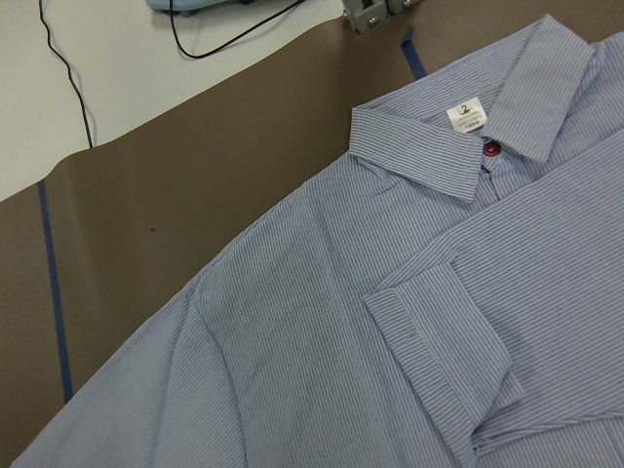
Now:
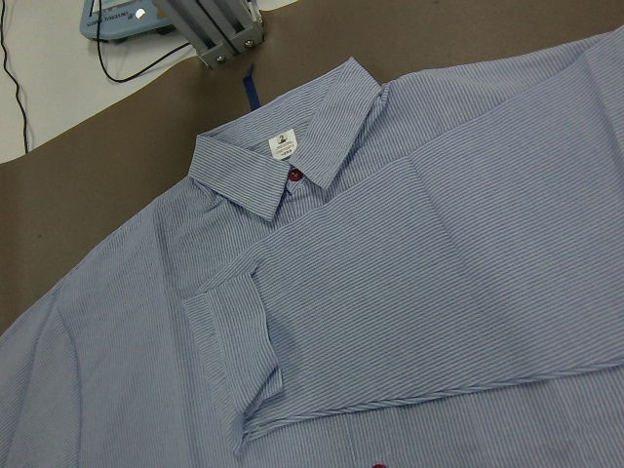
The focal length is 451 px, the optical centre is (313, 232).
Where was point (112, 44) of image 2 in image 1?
[182, 16]
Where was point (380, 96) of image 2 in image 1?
[596, 56]
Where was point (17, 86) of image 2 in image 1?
[67, 66]
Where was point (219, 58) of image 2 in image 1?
[372, 19]
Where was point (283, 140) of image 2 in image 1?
[466, 111]
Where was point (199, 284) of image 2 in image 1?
[381, 277]
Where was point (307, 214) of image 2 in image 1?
[516, 193]
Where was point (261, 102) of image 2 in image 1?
[428, 69]
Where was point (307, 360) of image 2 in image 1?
[543, 360]
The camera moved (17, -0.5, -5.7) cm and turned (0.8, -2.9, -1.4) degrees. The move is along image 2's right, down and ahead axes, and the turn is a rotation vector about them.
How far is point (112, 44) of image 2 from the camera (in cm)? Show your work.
Match in image 1: (182, 16)
Lens distortion: small
Corrected for the turn = (182, 16) rotated by (-0.8, 2.9, 1.4) degrees = (212, 24)
Disparity in x = 212 - 112 = 100 px
Pixels from centre = 212 - 313 = -101 px
Depth = (focal length * move right - pixels from centre * move ahead) / disparity = (451 * 17 - (-101) * (-5.7)) / 100 = (7667 - 575.7) / 100 = 7091.3 / 100 = 70.9 cm
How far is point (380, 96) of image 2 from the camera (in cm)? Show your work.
Match in image 1: (596, 56)
Lens distortion: small
Corrected for the turn = (596, 56) rotated by (-0.8, 2.9, 1.4) degrees = (632, 65)
Disparity in x = 632 - 380 = 252 px
Pixels from centre = 632 - 313 = 319 px
Depth = (focal length * move right - pixels from centre * move ahead) / disparity = (451 * 17 - 319 * (-5.7)) / 252 = (7667 - (-1818.3)) / 252 = 9485.3 / 252 = 37.6 cm
